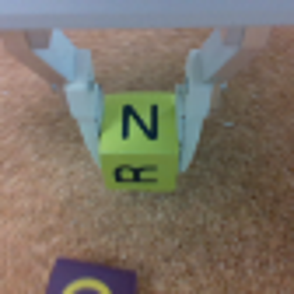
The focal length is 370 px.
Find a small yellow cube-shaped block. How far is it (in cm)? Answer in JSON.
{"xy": [138, 148], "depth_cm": 15.9}
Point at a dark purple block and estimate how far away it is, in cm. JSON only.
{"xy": [78, 278], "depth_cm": 15.4}
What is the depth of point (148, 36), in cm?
28.4
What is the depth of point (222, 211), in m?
0.21
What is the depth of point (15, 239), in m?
0.20
